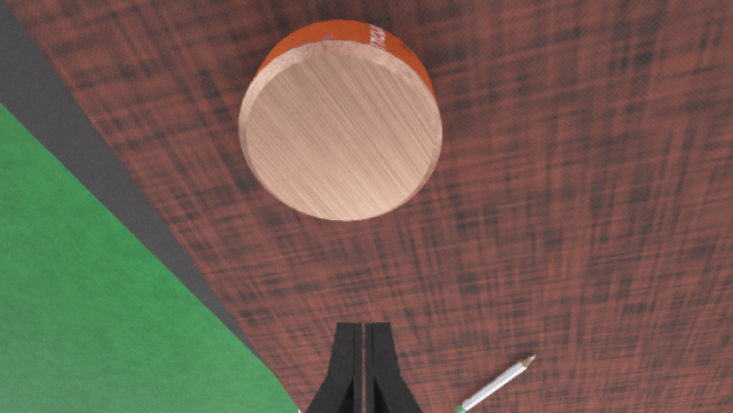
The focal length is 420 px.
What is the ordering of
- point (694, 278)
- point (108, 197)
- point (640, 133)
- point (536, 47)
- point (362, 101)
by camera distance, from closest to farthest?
point (362, 101)
point (536, 47)
point (640, 133)
point (108, 197)
point (694, 278)

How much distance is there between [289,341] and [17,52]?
0.237m

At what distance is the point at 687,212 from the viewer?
0.238 metres

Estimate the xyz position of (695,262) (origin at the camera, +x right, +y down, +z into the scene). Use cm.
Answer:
(20.6, 3.5, 26.3)

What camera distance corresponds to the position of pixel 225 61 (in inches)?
7.36

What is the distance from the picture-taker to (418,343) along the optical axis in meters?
0.320

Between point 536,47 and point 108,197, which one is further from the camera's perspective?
point 108,197

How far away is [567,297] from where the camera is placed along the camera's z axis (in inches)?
11.21

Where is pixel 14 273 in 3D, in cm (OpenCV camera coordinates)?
(-130.8, 24.9, 156.0)

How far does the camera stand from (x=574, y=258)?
0.859ft

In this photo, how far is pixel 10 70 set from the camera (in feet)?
0.628

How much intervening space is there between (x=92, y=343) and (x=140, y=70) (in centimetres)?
208.5

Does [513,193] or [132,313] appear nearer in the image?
[513,193]

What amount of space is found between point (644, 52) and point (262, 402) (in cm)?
232.4

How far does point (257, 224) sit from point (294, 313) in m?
0.085

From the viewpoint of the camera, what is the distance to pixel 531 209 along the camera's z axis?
238 mm

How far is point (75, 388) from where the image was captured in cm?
207.5
